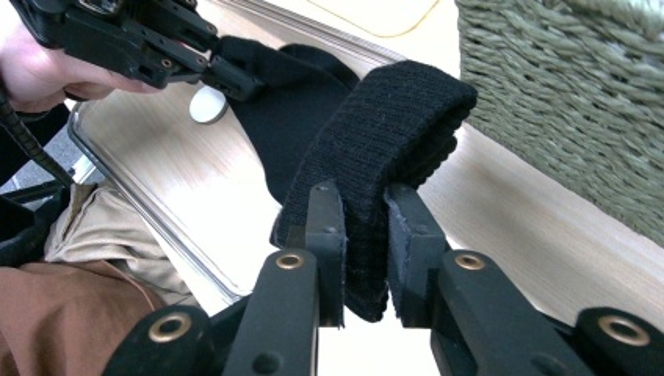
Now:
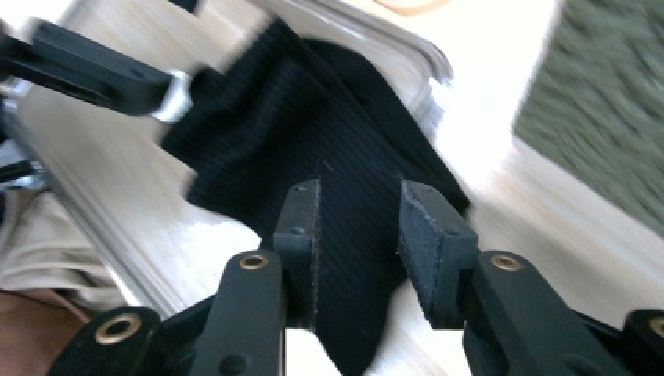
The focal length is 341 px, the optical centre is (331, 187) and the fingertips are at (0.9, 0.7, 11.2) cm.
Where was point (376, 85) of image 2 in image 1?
[351, 75]
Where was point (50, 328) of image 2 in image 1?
[108, 289]
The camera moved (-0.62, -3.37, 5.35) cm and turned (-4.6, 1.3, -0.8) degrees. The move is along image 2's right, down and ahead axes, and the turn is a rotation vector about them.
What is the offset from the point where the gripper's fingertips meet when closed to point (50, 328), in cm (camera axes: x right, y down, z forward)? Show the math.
Same point in image 1: (108, 289)
Lens distortion: small
Without the rotation = (108, 289) rotated by (4.6, -1.3, 0.8) degrees = (100, 258)
Shift in y = 258 − 328 = -70 px
Pixels from centre = 258 − 187 = 71 px
Depth = (focal length × move down − pixels from centre × move ahead) / shift = (341 × (-3.37) − 71 × 5.35) / (-70) = (-1149.17 − 379.85) / (-70) = -1529.02 / (-70) = 21.8 cm
Right of the camera ≈ -18.1 cm
Down from the camera ≈ 9.1 cm
From the fingertips = (right, down, depth) − fingertips = (-18.1, 9.1, 21.8) − (0.9, 0.7, 11.2) = (-19.0, 8.4, 10.6) cm
Between the fingers? no
